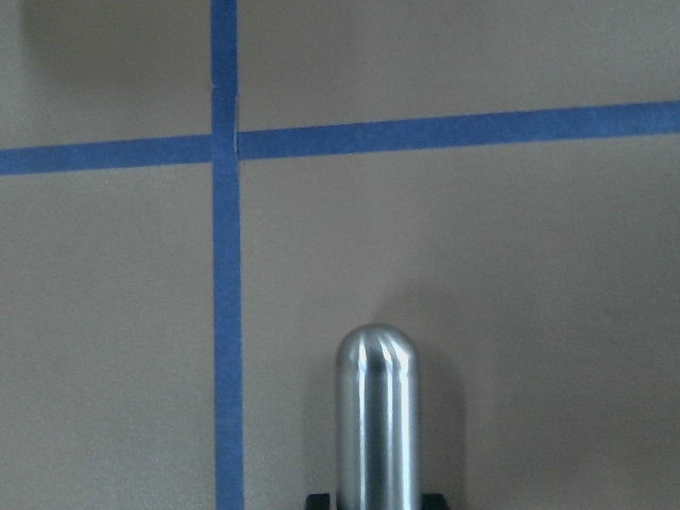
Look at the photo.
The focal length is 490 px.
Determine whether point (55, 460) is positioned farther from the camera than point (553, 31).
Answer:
yes
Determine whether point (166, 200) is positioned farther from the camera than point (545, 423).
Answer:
yes
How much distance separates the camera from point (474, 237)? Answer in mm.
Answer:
155 mm
